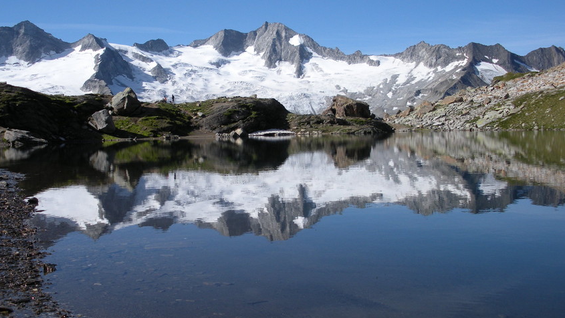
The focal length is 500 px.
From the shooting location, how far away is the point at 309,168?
53.1m

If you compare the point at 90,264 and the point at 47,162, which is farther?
the point at 47,162

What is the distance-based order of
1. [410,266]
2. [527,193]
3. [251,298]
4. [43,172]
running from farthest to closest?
[43,172]
[527,193]
[410,266]
[251,298]

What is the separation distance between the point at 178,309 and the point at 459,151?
65.5 metres

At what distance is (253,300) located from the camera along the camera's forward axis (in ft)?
47.5

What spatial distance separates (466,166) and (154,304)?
141 feet

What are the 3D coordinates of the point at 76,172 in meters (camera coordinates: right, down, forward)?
(-21.54, 1.37, 51.14)

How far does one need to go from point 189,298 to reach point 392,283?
6.35 m

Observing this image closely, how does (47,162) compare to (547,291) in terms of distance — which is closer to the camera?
(547,291)

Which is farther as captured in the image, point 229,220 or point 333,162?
point 333,162

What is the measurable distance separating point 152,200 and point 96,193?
5.80 metres

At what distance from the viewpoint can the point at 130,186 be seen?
39884 mm

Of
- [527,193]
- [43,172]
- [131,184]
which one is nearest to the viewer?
[527,193]

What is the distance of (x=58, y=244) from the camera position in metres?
21.0

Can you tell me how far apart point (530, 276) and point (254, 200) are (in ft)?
61.3

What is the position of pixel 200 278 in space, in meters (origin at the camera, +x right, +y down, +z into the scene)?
(-2.74, 4.00, 16.42)

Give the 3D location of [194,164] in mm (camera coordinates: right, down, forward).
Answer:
(-10654, 691, 59505)

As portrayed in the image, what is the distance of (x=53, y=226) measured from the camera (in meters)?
24.5

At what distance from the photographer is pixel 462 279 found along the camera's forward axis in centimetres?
1614

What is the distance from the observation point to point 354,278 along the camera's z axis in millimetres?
16413

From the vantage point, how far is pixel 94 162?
6459cm

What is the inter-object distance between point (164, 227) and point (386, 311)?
14.1m

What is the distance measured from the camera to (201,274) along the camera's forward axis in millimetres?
16855
